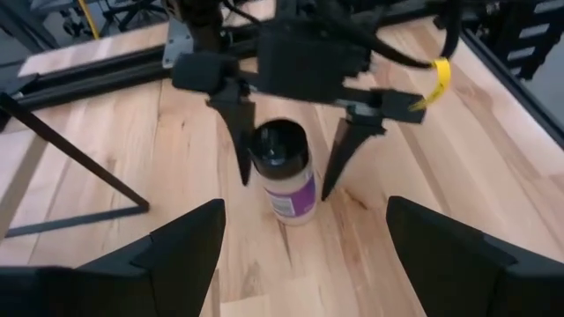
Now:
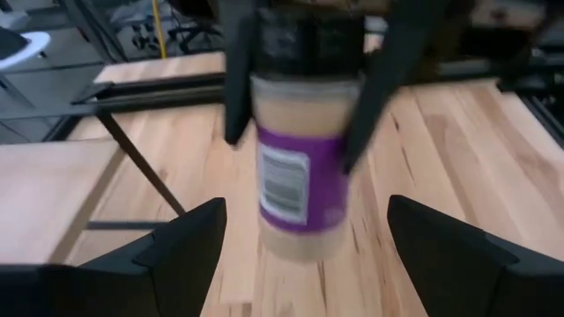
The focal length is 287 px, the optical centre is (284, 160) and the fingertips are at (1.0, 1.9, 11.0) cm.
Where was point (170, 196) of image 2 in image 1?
[116, 182]
